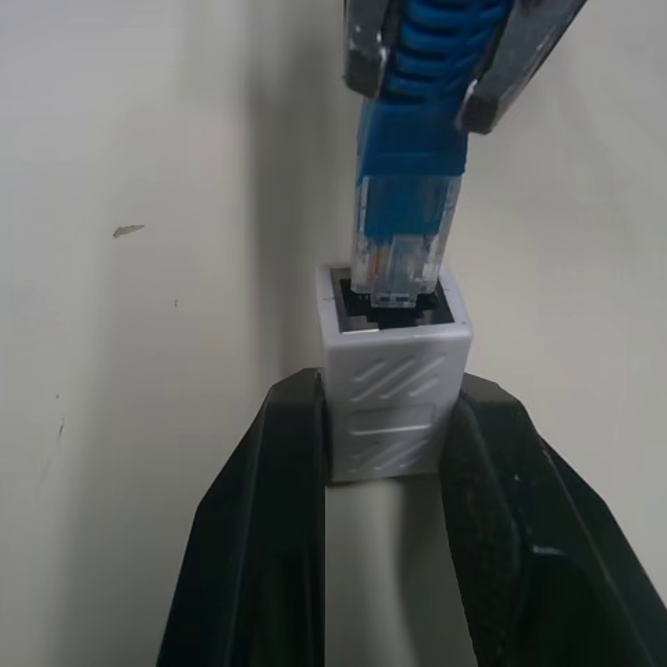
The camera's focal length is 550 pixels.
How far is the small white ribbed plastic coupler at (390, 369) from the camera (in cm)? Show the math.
Real span ≈ 2.0 cm
Edge pixels: (323, 374), (464, 365)
Apparent span = √((464 - 323)² + (374 - 365)²) = 141 px
Distance from the camera = focal length × real span / apparent span = 550 × 2.0 / 141 = 7.8 cm
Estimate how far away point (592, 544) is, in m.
0.06
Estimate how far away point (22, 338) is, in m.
0.11
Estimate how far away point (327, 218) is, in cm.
12.7
